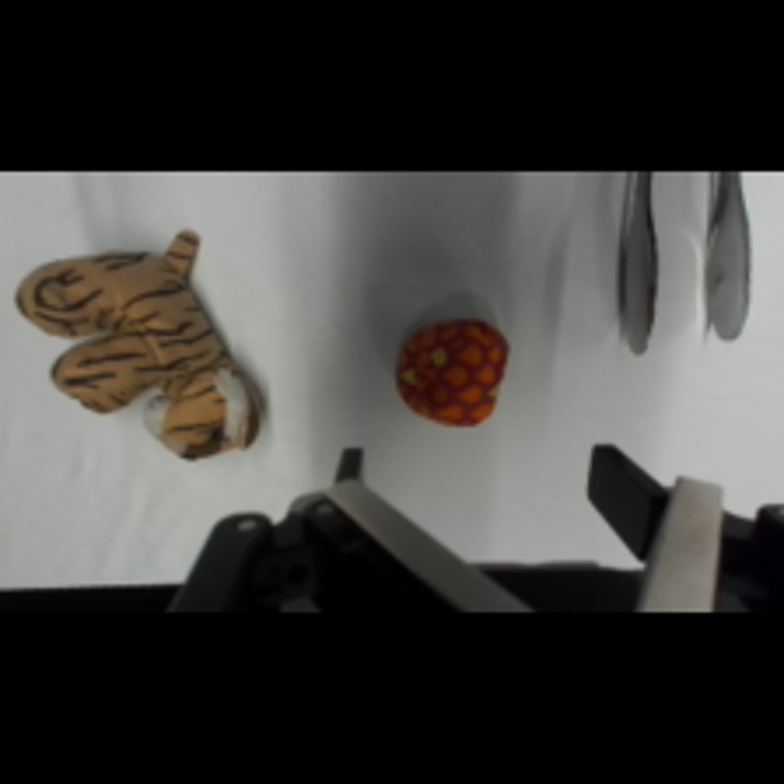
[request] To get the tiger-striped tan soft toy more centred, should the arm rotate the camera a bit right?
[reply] no
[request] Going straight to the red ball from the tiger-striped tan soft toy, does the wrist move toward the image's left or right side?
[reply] right
